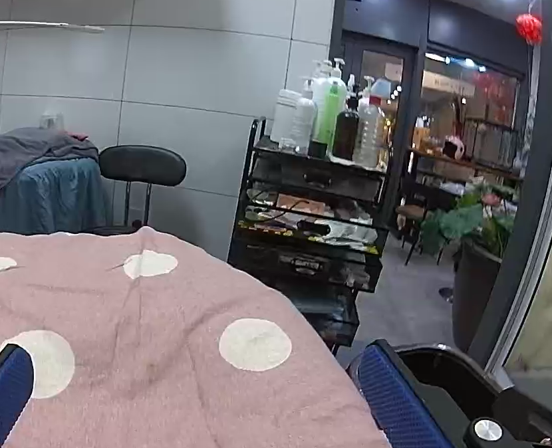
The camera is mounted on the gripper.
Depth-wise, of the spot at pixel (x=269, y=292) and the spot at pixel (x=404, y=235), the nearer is the spot at pixel (x=269, y=292).
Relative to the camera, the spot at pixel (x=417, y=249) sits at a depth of 3.90 meters.
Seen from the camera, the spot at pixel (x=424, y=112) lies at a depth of 4.29 meters.
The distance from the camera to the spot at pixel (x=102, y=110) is 1.41 meters.
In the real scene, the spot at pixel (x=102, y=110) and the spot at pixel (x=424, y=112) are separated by 3.81 meters, point to point.
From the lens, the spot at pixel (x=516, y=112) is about 4.22 meters away.
